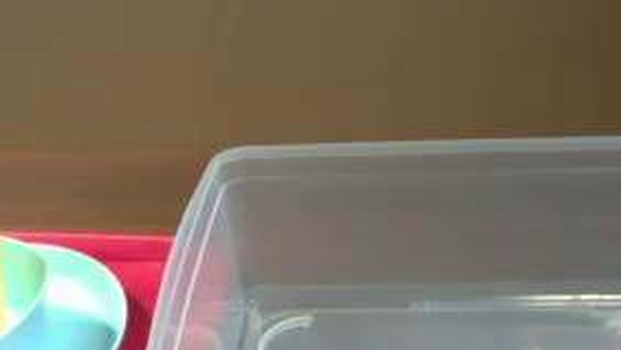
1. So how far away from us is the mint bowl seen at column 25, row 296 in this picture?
367 mm
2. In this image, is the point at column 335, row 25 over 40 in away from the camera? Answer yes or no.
no
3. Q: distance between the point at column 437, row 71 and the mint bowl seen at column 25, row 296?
369 mm
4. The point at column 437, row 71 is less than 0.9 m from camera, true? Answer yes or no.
yes
